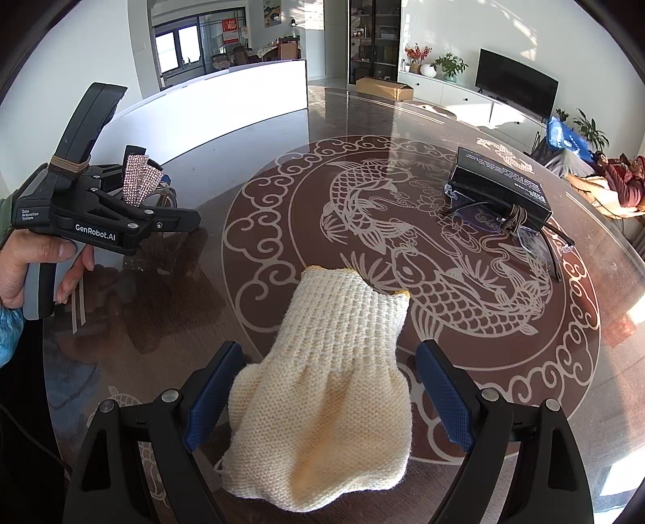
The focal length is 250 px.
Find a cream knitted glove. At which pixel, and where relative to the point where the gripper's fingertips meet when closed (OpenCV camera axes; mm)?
(327, 387), offset (-1, -1, -55)

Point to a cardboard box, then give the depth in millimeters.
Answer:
(383, 87), 2129 millimeters

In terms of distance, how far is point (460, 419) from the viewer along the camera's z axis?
6.0cm

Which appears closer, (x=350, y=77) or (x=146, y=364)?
(x=146, y=364)

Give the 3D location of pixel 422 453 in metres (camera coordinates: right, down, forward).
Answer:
(0.035, 0.064, 0.068)

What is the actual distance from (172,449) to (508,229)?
0.701 ft

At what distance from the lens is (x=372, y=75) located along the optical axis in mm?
2474

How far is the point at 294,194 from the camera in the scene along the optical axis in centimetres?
16.1

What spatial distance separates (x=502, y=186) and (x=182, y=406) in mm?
216

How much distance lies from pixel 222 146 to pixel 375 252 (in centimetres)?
21.7

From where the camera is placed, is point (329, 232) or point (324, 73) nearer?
point (329, 232)

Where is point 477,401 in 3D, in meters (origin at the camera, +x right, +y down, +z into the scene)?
(0.048, 0.040, 0.061)

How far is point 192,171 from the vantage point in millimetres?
199

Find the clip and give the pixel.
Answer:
(139, 179)

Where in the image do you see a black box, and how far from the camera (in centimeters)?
[500, 181], 14.0 centimeters

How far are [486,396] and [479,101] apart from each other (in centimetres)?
286.8

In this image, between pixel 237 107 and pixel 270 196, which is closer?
pixel 270 196

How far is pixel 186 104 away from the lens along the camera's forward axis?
9.97 inches

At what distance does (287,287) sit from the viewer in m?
0.12

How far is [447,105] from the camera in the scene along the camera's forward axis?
2027mm

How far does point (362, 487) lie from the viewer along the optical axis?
0.05 metres

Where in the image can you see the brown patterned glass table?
(363, 133)
